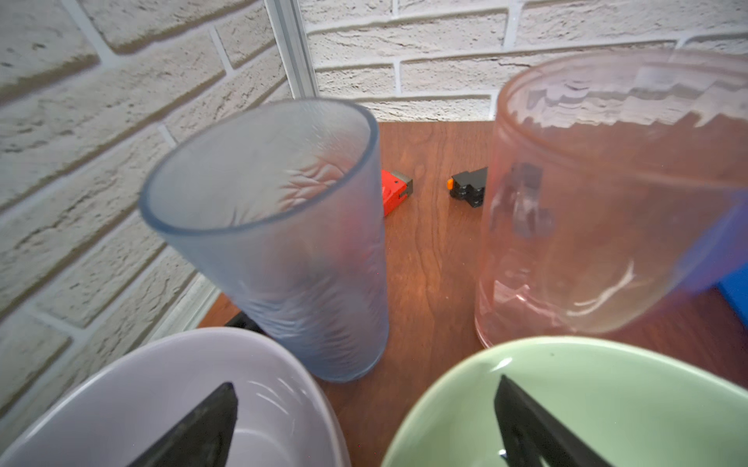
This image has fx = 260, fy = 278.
Q: The green bowl at pixel (x=631, y=388), left of the hand or right of it?
A: Right.
Q: The lavender bowl at pixel (x=153, y=376), left of the hand or right of it?
A: Left.
Q: Advance the TCP 0.045 m along its approach direction: would it remain short of the lavender bowl at pixel (x=153, y=376)? Return a boolean.
A: False
